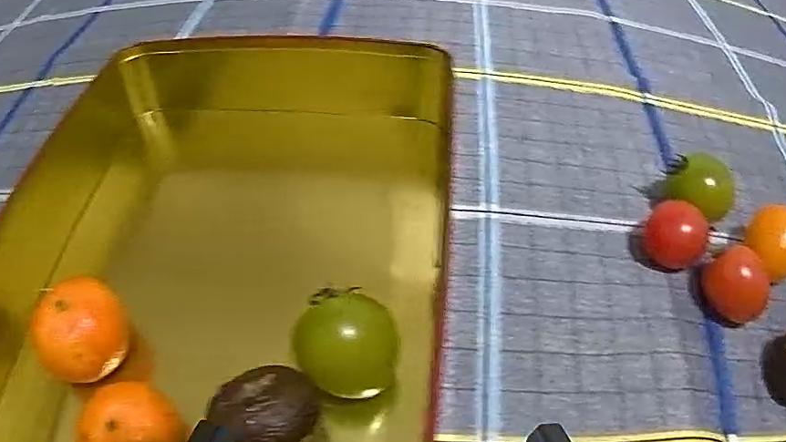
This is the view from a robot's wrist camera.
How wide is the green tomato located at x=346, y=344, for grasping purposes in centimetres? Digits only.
3.4
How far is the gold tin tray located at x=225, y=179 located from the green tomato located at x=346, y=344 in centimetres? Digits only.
12.8
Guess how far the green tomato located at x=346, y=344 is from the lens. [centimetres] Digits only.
17.7
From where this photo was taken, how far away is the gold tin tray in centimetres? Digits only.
26.3
